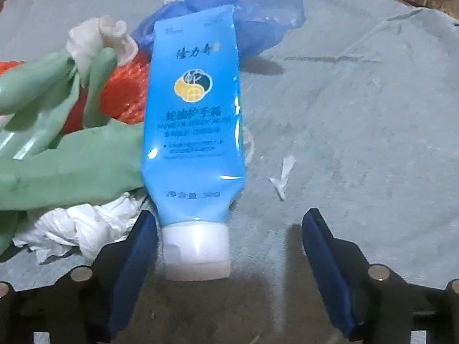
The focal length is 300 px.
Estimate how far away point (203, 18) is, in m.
0.157
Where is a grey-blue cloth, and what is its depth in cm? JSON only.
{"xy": [393, 109], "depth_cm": 18.8}
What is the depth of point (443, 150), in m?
0.160
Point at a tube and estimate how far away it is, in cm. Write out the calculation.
Position in the image: (192, 144)
Edge pixels: (143, 147), (241, 141)
Size in the image = √((241 − 143)² + (147 − 141)²) = 98 px
Physical size ≈ 4.5 cm
Distance = focal length × physical size / size in the image = 300 × 4.5 / 98 = 13.8 cm
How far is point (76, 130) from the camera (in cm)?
13.1
